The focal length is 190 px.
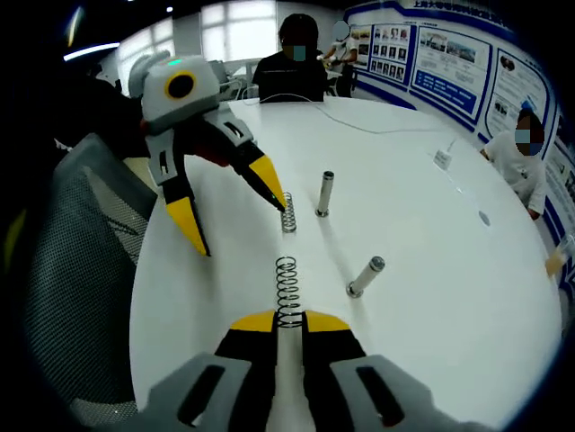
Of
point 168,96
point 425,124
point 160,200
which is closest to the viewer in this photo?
point 168,96

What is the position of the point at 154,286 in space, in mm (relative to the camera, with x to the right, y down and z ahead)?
(-149, 70, 159)

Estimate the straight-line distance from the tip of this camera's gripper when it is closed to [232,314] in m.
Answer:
0.065

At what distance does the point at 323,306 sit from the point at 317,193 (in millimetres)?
149

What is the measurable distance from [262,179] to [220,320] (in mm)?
129

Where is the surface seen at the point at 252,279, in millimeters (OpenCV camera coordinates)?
(-37, 55, 173)

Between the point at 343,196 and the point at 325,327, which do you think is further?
the point at 343,196

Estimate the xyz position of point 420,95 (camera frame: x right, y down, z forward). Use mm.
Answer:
(1750, -1711, 1679)

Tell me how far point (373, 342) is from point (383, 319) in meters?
0.025

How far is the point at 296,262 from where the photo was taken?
0.186 meters

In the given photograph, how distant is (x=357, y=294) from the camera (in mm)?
162

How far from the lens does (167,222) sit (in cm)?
21.6

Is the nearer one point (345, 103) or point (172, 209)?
point (172, 209)

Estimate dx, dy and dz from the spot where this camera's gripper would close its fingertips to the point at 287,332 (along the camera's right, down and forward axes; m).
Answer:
(-0.006, 0.032, 0.016)

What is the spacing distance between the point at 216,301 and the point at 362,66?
428.1 cm

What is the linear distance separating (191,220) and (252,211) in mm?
105

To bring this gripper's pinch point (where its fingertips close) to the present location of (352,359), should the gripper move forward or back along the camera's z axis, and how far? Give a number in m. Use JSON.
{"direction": "back", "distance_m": 0.073}

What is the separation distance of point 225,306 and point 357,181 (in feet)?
0.794

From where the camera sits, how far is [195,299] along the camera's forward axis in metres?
0.156

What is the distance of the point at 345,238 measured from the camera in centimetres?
20.4

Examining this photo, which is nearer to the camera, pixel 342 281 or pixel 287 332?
pixel 287 332

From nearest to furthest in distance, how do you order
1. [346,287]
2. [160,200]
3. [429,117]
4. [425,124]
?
1. [346,287]
2. [160,200]
3. [425,124]
4. [429,117]

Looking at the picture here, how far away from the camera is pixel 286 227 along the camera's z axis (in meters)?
0.210

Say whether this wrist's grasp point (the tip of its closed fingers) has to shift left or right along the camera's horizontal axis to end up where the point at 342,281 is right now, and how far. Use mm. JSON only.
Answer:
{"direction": "right", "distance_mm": 46}

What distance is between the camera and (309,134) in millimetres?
373

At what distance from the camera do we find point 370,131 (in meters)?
0.408

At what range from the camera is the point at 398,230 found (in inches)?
8.37
